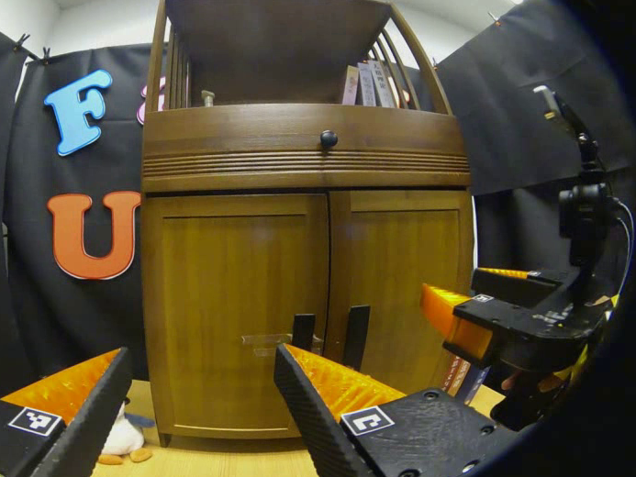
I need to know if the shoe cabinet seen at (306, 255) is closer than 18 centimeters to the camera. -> Nope
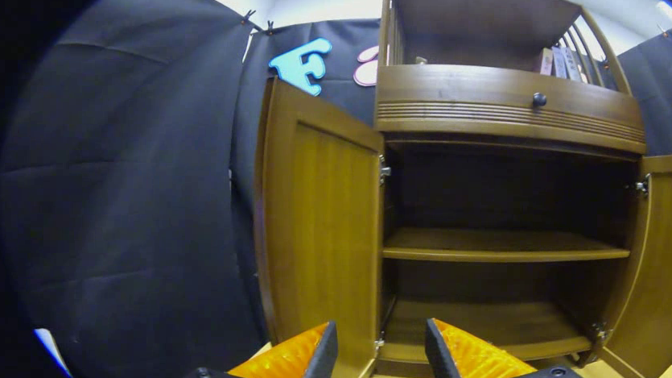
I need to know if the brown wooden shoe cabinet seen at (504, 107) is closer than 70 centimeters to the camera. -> Yep
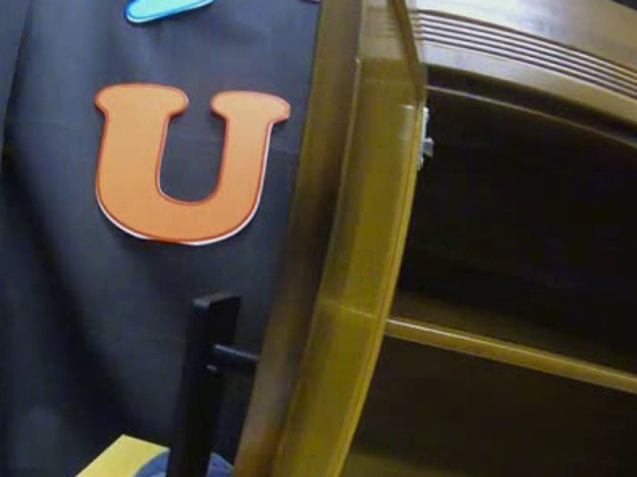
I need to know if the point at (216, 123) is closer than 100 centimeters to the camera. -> Yep
